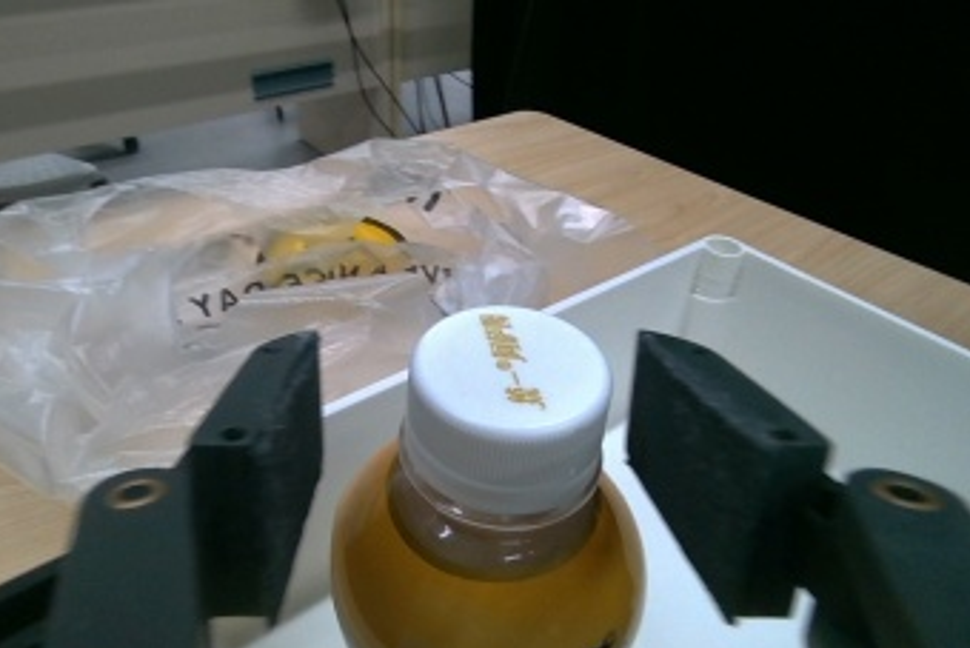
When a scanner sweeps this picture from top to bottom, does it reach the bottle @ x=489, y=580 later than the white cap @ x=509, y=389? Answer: yes
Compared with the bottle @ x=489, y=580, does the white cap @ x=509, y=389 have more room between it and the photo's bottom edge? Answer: yes
